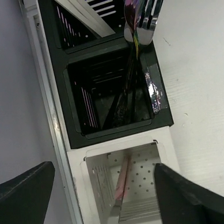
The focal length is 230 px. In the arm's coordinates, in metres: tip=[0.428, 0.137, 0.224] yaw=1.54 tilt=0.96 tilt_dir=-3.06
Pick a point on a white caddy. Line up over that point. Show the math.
White caddy: at (114, 148)
Going straight down, the gripper lands at: (127, 162)
Gap right in the image ≈ -0.004 m
Gap up in the image ≈ 0.015 m
Image right, in the arm's axes = (cos(yaw), sin(yaw)) = (cos(1.54), sin(1.54)) = (0.031, 1.000)
Image up, in the arm's axes = (-sin(yaw), cos(yaw)) = (-1.000, 0.031)
Move = gap right × image right + gap up × image up = -0.004 × (0.031, 1.000) + 0.015 × (-1.000, 0.031) = (-0.015, -0.004) m
Target = tip + move = (0.428, 0.137) + (-0.015, -0.004) = (0.413, 0.133) m
Length of the move = √((-0.015)² + (-0.004)²) = 0.016 m
Lined up to begin with (within 0.02 m)? 0.016 < 0.02, so yes
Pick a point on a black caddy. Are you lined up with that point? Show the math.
Black caddy: at (126, 130)
Going straight down, the gripper lands at: (127, 162)
Gap right in the image ≈ 0.007 m
Gap up in the image ≈ 0.033 m
Image right, in the arm's axes = (cos(yaw), sin(yaw)) = (cos(1.54), sin(1.54)) = (0.031, 1.000)
Image up, in the arm's axes = (-sin(yaw), cos(yaw)) = (-1.000, 0.031)
Move = gap right × image right + gap up × image up = 0.007 × (0.031, 1.000) + 0.033 × (-1.000, 0.031) = (-0.033, 0.008) m
Target = tip + move = (0.428, 0.137) + (-0.033, 0.008) = (0.395, 0.145) m
Length of the move = √((-0.033)² + 0.008²) = 0.034 m
Lined up (within 0.02 m)? 0.034 ≥ 0.02, so no
